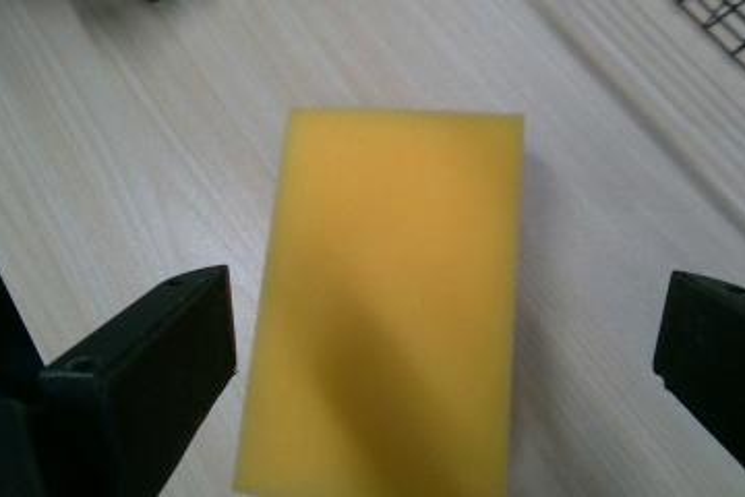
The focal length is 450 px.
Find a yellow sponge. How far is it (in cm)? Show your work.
Location: (375, 406)
Edge pixels: (261, 299), (511, 311)
Apparent span = √((511 - 261)² + (311 - 299)²) = 250 px
Real span ≈ 6.7 cm
Depth = focal length × real span / apparent span = 450 × 6.7 / 250 = 12.1 cm
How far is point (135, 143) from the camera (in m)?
0.175
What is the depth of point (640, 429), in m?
0.133
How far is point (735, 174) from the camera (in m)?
0.142
